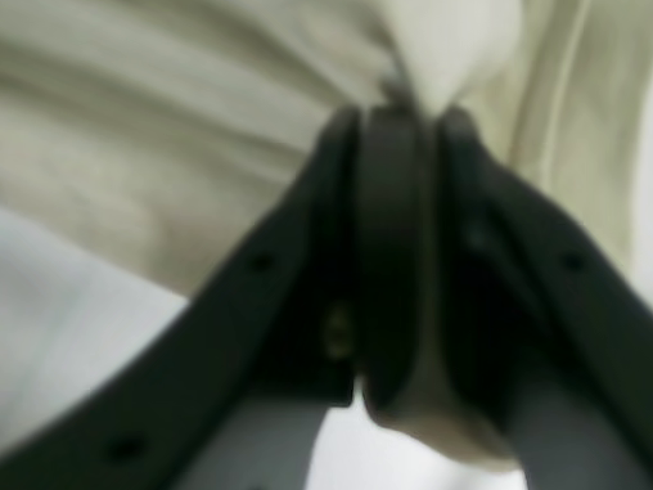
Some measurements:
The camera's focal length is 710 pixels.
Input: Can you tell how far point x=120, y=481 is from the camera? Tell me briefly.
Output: 5.9 cm.
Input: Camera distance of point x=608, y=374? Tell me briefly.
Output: Around 6.4 cm.
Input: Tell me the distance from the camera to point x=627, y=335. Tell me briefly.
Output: 6.9 cm.
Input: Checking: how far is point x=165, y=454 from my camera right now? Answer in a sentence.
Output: The depth is 6.1 cm.
